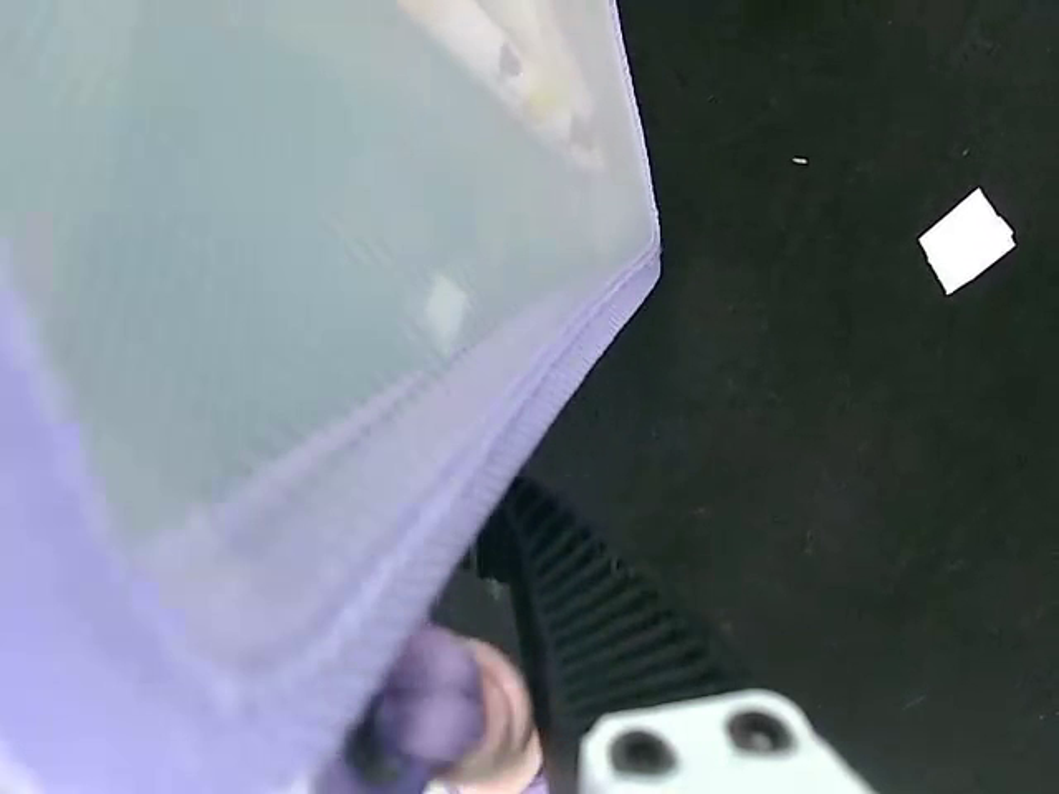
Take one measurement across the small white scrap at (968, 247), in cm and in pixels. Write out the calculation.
Real size: about 2.2 cm
Opposite edges: (943, 216), (985, 269)
Apparent size = sqrt((985 - 943)^2 + (269 - 216)^2) = 68 px
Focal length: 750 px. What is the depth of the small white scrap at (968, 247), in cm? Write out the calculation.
Depth = focal length * real size / apparent size = 750 * 2.2 / 68 = 24.3 cm
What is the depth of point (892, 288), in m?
0.235
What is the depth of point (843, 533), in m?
0.258
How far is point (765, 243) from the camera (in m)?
0.232
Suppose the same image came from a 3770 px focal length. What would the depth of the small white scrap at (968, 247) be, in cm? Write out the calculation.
Depth = focal length * real size / apparent size = 3770 * 2.2 / 68 = 122.0 cm
